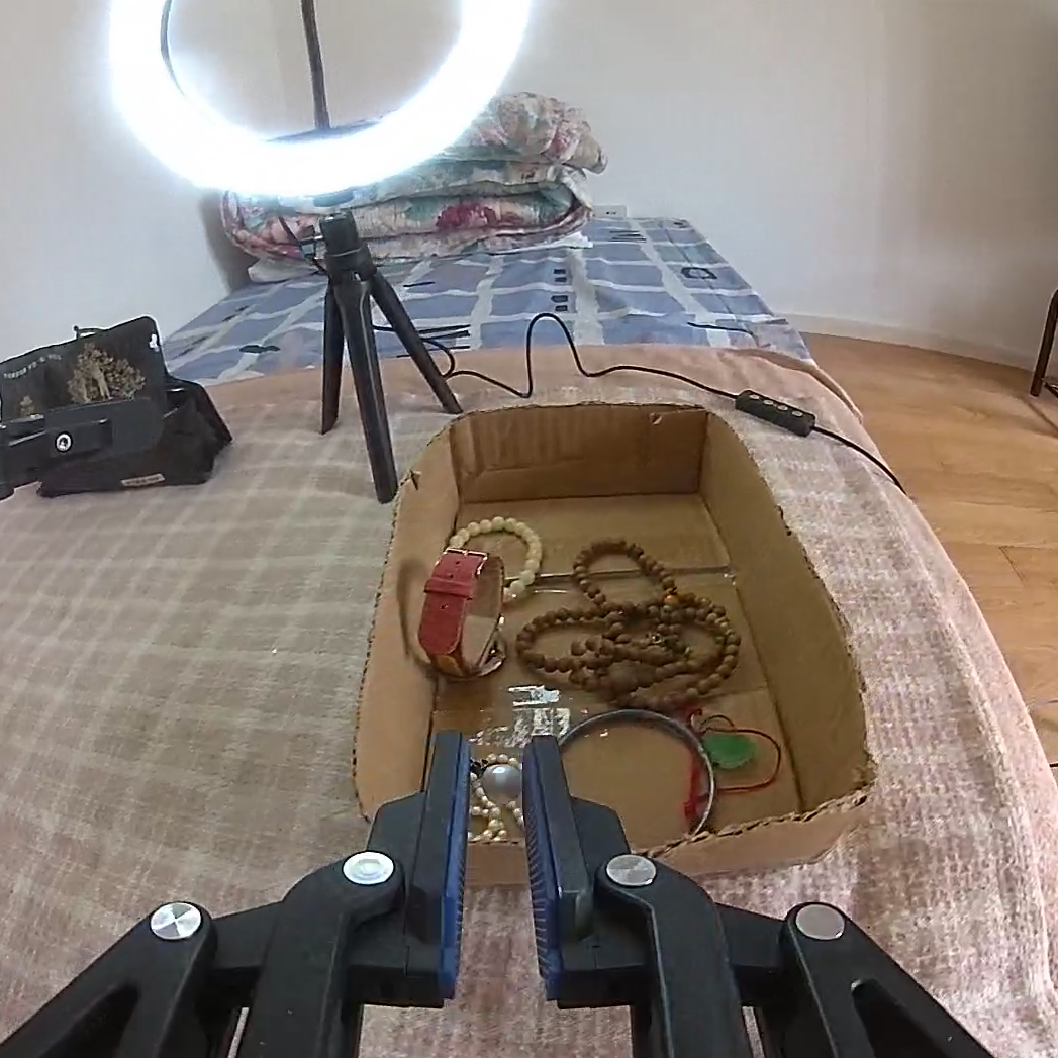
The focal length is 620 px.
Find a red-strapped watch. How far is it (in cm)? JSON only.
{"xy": [460, 624], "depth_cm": 25.5}
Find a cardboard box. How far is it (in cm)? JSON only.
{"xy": [668, 479], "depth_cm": 37.5}
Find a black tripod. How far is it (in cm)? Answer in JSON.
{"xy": [359, 287], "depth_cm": 39.0}
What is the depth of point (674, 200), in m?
1.349
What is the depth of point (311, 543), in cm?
39.1
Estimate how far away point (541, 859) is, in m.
0.082
